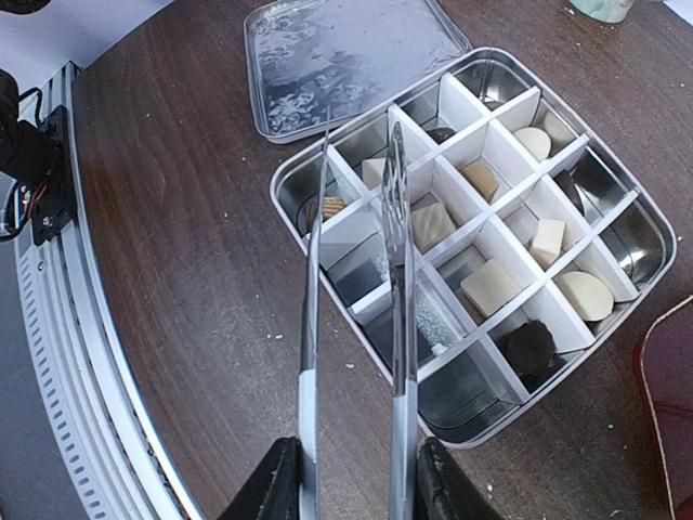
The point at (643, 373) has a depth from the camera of 0.172 m.
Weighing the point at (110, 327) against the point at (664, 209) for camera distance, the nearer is the point at (664, 209).
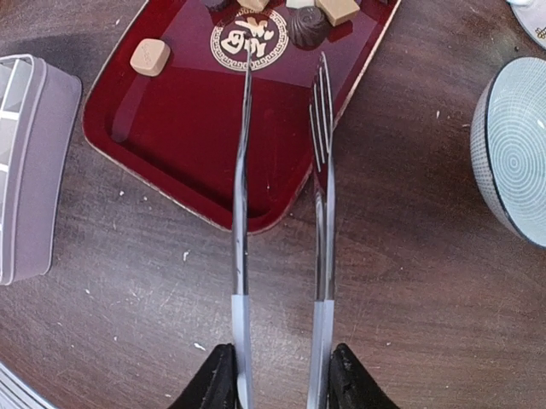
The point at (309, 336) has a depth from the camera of 0.180 m.
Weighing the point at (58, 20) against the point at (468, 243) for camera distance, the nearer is the point at (468, 243).
